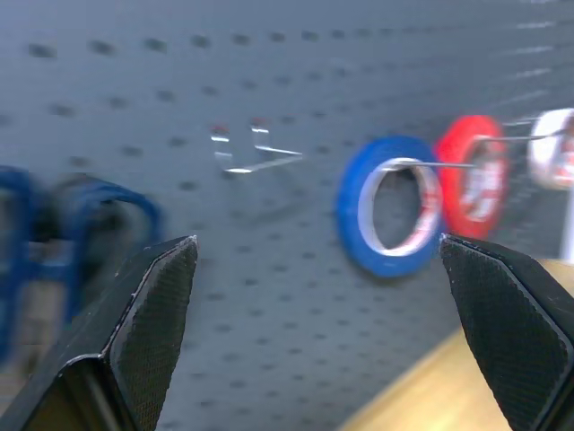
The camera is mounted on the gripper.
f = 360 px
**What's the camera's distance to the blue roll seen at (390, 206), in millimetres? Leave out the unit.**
286

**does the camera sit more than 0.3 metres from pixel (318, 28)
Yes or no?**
No.

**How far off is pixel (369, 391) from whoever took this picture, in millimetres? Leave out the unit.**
337

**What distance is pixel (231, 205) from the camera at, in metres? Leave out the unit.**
0.212

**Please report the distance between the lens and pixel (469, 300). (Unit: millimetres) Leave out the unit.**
90

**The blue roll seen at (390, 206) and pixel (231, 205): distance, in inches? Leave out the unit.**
5.5

